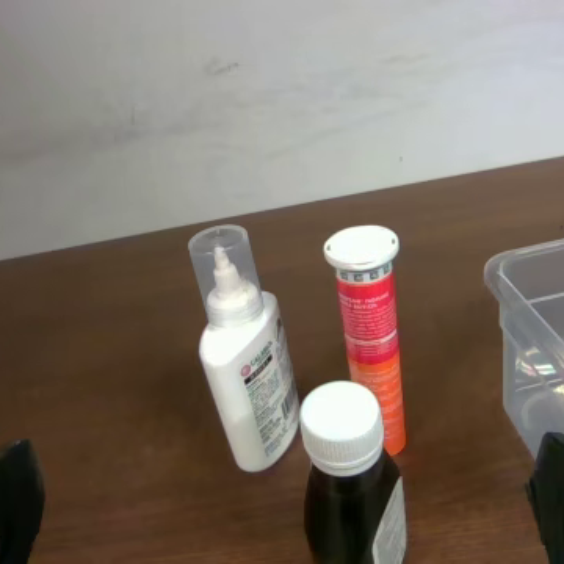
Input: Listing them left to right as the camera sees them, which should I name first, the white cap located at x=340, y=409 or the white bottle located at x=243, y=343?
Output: the white bottle
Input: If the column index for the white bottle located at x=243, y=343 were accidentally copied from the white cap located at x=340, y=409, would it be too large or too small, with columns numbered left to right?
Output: too large
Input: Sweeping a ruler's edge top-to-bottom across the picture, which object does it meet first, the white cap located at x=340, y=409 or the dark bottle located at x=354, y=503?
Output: the white cap
